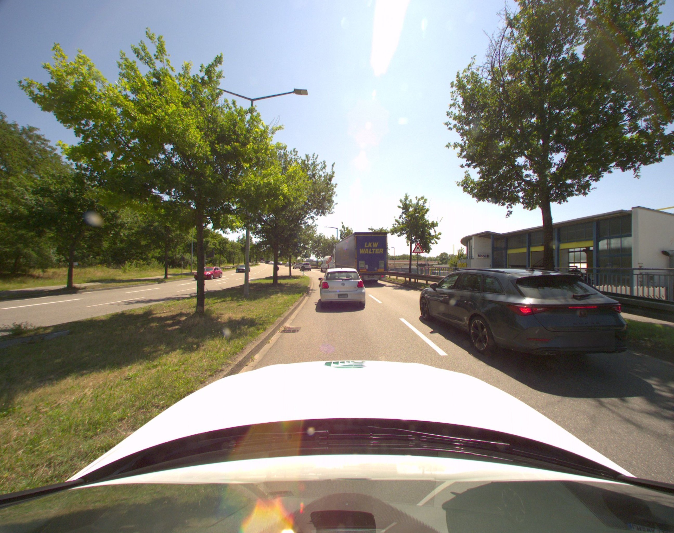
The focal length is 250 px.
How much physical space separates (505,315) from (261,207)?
23.7 feet

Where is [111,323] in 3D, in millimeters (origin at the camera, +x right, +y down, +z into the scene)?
(-5896, 1479, 6458)

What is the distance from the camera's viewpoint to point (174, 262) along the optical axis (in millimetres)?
47666

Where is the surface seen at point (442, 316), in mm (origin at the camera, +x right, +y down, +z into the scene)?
(2294, 1154, 5766)

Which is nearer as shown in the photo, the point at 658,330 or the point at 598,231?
the point at 658,330

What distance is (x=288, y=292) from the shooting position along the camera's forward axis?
13.0 m

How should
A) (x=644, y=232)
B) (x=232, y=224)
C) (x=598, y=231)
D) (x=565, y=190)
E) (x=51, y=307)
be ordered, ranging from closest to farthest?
1. (x=565, y=190)
2. (x=232, y=224)
3. (x=51, y=307)
4. (x=644, y=232)
5. (x=598, y=231)

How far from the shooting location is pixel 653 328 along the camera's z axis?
190 inches

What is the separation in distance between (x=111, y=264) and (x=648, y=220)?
181 feet

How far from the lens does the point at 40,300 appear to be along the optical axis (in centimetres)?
1312

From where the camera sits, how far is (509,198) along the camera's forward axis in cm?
912

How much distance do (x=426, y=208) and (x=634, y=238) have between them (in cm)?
1400

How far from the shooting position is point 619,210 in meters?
17.5

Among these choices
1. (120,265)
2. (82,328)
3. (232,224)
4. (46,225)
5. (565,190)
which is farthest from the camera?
(120,265)

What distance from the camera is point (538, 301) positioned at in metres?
3.30

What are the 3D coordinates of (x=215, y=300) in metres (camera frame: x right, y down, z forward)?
(-5.34, 1.48, 10.70)

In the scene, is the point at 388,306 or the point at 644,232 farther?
the point at 644,232

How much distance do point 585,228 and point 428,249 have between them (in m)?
13.4

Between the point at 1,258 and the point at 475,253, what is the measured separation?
45.4 m

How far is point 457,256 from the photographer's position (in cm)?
5000

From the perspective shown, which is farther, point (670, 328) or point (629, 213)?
point (629, 213)

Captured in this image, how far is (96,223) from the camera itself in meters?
17.5

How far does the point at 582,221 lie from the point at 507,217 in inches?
705
